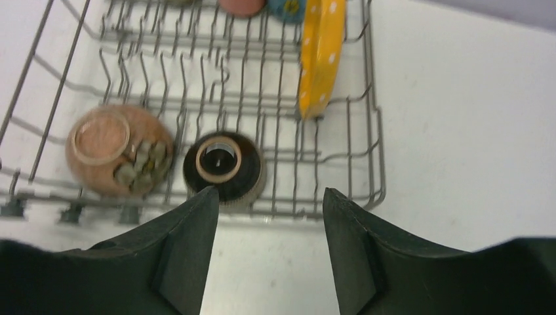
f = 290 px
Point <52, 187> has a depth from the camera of 38.9 centimetres.
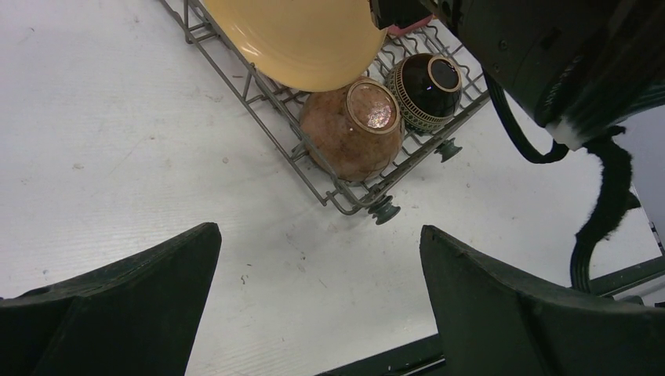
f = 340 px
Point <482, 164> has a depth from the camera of 51.4 centimetres.
